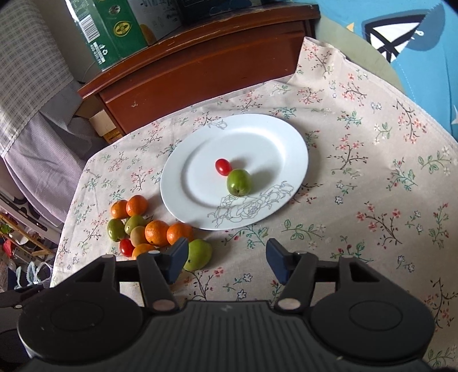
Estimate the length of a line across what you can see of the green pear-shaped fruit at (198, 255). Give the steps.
True span ≈ 3.2 cm
Opposite edges: (195, 270), (202, 239)
Span in pixels = √((202 - 195)² + (270 - 239)²) = 32 px
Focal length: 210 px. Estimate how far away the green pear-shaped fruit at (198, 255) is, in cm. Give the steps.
Depth = focal length × true span / span in pixels = 210 × 3.2 / 32 = 21.0 cm
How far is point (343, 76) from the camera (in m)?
0.258
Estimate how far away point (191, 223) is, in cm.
23.9
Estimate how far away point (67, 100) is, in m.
0.475
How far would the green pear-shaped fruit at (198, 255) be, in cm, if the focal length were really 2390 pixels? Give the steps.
Depth = focal length × true span / span in pixels = 2390 × 3.2 / 32 = 239.0 cm
